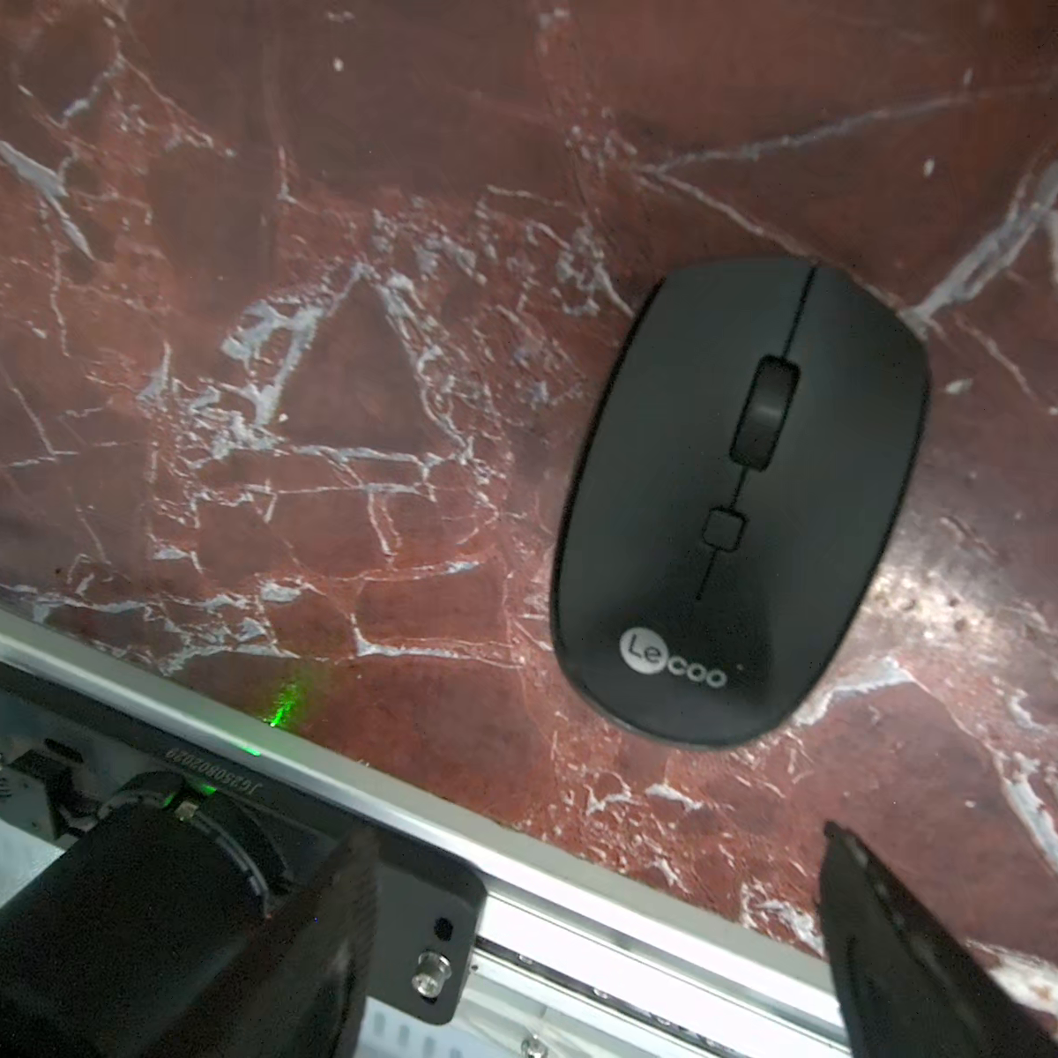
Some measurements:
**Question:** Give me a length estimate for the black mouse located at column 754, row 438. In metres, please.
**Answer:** It measures roughly 0.084 m.

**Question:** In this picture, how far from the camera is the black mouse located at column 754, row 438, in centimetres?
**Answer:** The camera is 9.8 cm from the black mouse located at column 754, row 438.

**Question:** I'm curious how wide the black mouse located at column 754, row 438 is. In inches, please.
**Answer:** Just about 2.1 in.

